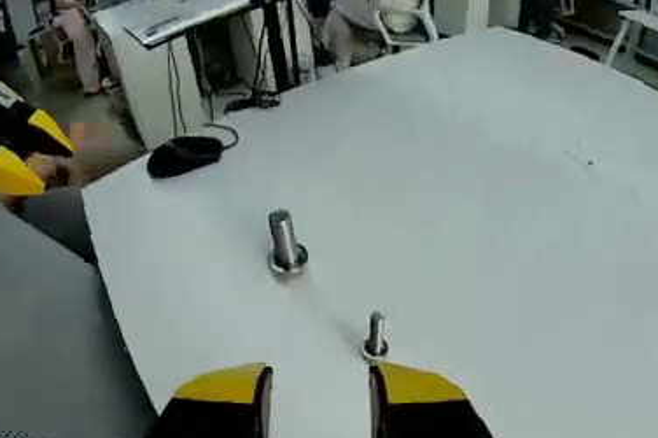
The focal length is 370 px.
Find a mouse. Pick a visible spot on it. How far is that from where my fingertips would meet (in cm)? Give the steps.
Where the fingertips would meet: at (329, 353), depth: about 12.8 cm
Mouse: at (181, 155), depth: about 49.9 cm
Ahead = object depth - fingertip depth = 49.9 - 12.8 = 37.1 cm
Right of the fingertips: about -17.8 cm
Down from the fingertips: about -12.4 cm
Total distance = sqrt(ahead^2 + right^2 + down^2) = sqrt(37.1^2 + (-17.8)^2 + (-12.4)^2) = 43.0 cm
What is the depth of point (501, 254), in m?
0.326
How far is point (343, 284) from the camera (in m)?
0.329
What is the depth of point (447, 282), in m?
0.314
